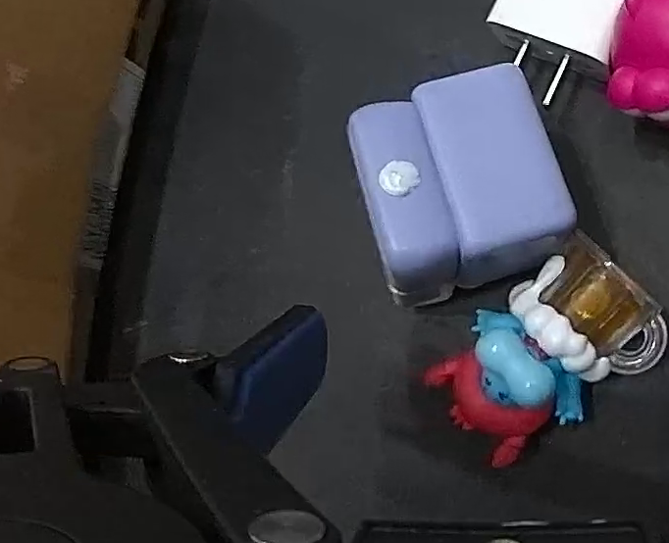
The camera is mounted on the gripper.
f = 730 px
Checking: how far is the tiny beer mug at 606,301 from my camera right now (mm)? 166
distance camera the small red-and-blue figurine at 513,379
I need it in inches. 6.9
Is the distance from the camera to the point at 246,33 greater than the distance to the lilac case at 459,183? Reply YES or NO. YES
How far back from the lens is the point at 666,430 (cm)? 17.6
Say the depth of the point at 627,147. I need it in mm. 187
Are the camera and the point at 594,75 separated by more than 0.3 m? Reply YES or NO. NO
